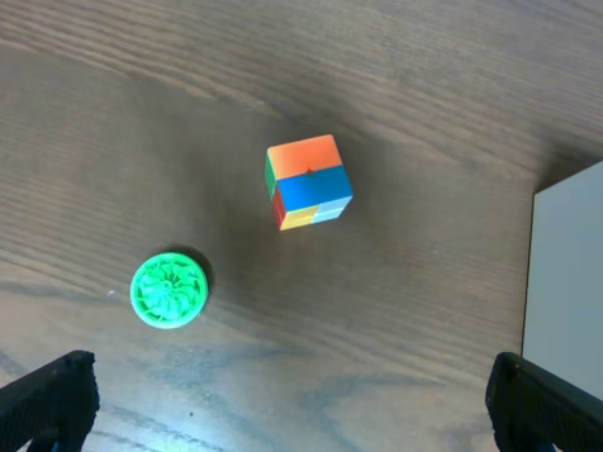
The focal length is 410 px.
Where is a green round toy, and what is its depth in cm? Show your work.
Pixel: (170, 280)
Endpoints: (131, 290), (207, 290)
Apparent span = 207 − 131 = 76 px
Physical span ≈ 5.1 cm
Distance from the camera = focal length × physical span ÷ apparent span = 410 × 5.1 ÷ 76 = 27.5 cm
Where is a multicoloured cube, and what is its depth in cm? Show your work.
Pixel: (307, 179)
Endpoints: (299, 141), (317, 222)
Apparent span = √((317 − 299)² + (222 − 141)²) = 83 px
Physical span ≈ 6.3 cm
Distance from the camera = focal length × physical span ÷ apparent span = 410 × 6.3 ÷ 83 = 31.1 cm
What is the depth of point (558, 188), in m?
0.323
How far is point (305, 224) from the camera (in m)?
0.328
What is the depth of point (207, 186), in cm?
32.8
